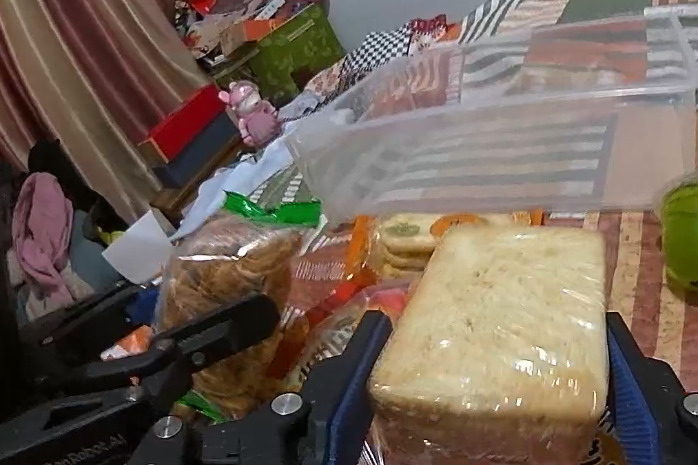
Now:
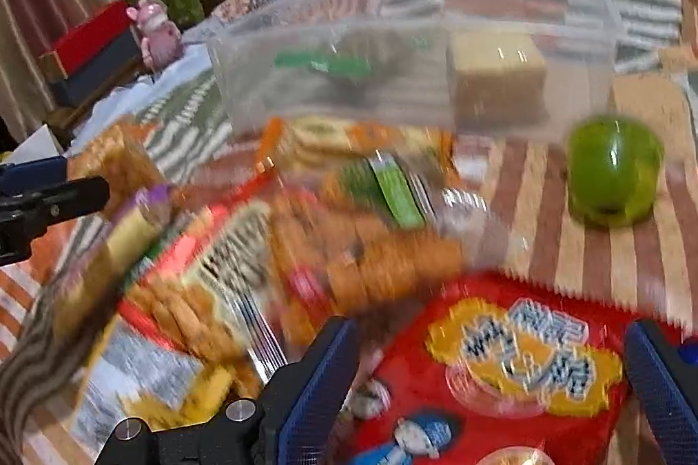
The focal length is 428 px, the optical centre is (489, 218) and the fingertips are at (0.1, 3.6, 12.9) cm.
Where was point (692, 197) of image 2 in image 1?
out of view
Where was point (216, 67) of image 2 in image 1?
[301, 167]
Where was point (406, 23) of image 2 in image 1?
[485, 103]
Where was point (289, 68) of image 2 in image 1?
[375, 158]
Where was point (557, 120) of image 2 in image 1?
[648, 183]
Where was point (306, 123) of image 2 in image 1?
[390, 224]
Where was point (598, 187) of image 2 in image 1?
[694, 255]
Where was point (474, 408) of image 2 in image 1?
out of view
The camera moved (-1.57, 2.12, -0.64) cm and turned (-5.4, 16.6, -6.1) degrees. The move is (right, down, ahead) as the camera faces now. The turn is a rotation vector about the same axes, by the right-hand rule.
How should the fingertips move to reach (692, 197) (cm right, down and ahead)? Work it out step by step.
Match in image 1: out of view, so can't triangulate
Depth by eye: about 21.3 cm
Right of the camera: about 11.0 cm
Down from the camera: about -1.1 cm
Offset = (right, down, depth) - fingertips = (11.0, -1.1, 21.3) - (0.1, 3.6, 12.9) = (10.9, -4.7, 8.4) cm
Would the fingertips close on that exact spot? no
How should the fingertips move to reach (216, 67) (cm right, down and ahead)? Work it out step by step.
Match in image 1: (301, 167)
Lens distortion: too large to triangulate
Depth by eye: about 22.9 cm
Right of the camera: about -18.2 cm
Down from the camera: about -10.1 cm
Offset = (right, down, depth) - fingertips = (-18.2, -10.1, 22.9) - (0.1, 3.6, 12.9) = (-18.3, -13.7, 10.0) cm
Would the fingertips close on that exact spot? no
